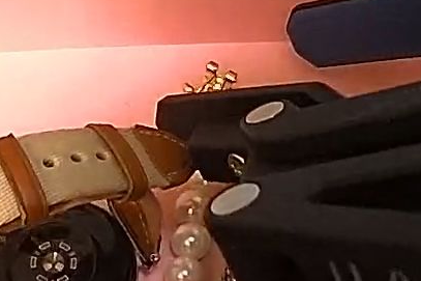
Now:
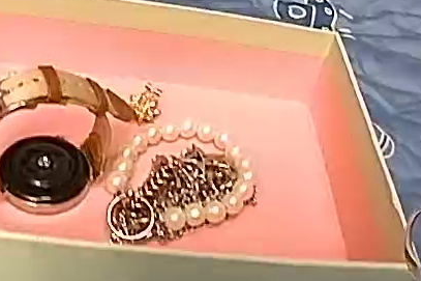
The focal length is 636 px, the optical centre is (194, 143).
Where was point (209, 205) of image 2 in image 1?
out of view
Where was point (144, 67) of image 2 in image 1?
[199, 27]
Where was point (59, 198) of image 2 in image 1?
out of view
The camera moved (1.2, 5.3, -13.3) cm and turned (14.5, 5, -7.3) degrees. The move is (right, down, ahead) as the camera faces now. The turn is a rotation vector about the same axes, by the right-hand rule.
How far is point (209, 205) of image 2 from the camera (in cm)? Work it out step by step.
Match in image 1: out of view, so can't triangulate
Depth ≈ 27.3 cm
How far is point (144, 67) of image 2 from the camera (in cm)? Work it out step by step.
Match in image 1: (199, 27)
Lens distortion: small
With the camera's turn undone = (199, 27) rotated by (-14.5, -5, 7.3) degrees = (148, 187)
Shift in y = 187 − 67 = 120 px
Pixels from centre = 187 − 143 = 44 px
Depth = (focal length × move down − pixels from centre × move ahead) ÷ shift = (636 × 5.3 − 44 × (-13.3)) ÷ 120 = (3370.8 − (-585.2)) ÷ 120 = 3956 ÷ 120 = 33.0 cm
